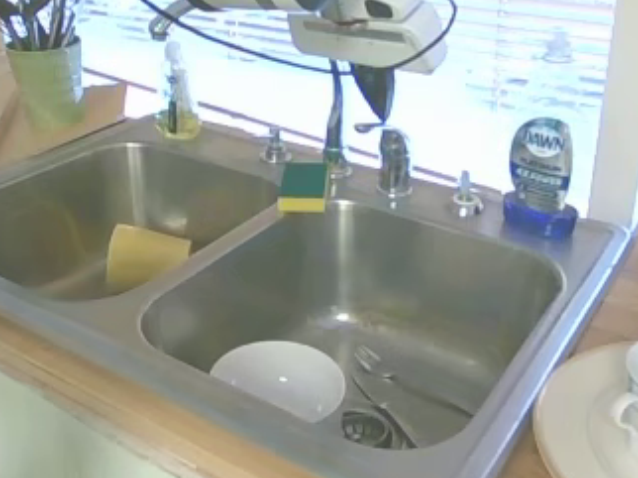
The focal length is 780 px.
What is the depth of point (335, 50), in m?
0.915
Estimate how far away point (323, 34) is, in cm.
90.9
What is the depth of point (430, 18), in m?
0.821
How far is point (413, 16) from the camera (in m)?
0.812
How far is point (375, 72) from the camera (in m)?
0.910
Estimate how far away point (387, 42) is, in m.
0.853
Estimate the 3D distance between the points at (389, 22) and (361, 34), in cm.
6.2
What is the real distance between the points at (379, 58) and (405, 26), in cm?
7.6
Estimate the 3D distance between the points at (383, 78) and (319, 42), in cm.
8.7
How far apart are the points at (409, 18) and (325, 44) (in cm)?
13.8
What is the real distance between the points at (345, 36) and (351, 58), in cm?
3.0
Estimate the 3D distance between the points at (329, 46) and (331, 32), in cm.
2.2
